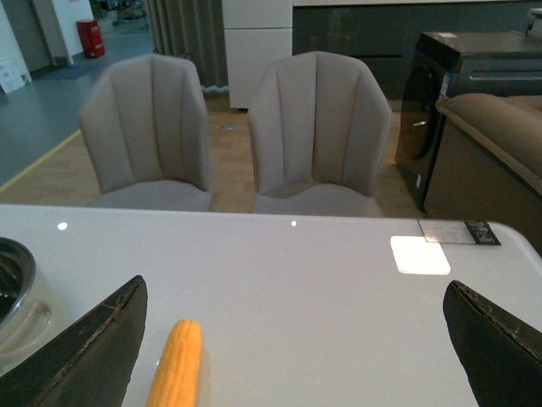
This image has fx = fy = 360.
Input: Find the distance between the spot at (307, 64) and the camera. I need it in centimetres. Digits only.
Output: 112.3
Input: Which is more close to camera, the spot at (151, 85) or the spot at (334, 364)?
Output: spot at (334, 364)
Input: Out of the spot at (418, 221) and the spot at (314, 85), which one is the farther away?
Output: spot at (314, 85)
Input: Estimate how far from the lens the spot at (159, 378) is. I need it in centimetres. Digits only.
Output: 39.9
Input: How far back from the lens is the spot at (122, 296) (centimetres)? Digits only.
Output: 8.7
Input: What is the true 3D distance from the spot at (307, 64) to the spot at (334, 364) (centimetres)? Digits only.
Output: 91.6
Input: dist the spot at (314, 85) to the spot at (159, 378) (centimetres)? Digits only.
Output: 96.6
Input: Measure the spot at (418, 221) to the spot at (122, 296), straight line. I need it in centimetres. Digits only.
Output: 73.9
